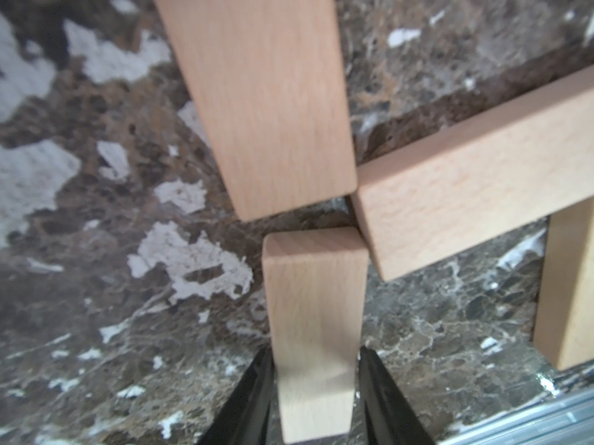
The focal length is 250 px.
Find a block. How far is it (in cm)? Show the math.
Position in the image: (589, 132)
Edge pixels: (507, 102), (554, 212)
Size in pixels = sqrt((554 - 507)**2 + (212 - 102)**2) = 120 px
Physical size ~ 3.1 cm
Distance from the camera = focal length * physical size / size in pixels = 250 * 3.1 / 120 = 6.5 cm
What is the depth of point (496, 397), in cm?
14.6
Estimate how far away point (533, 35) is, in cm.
6.3
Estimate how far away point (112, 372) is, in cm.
9.2
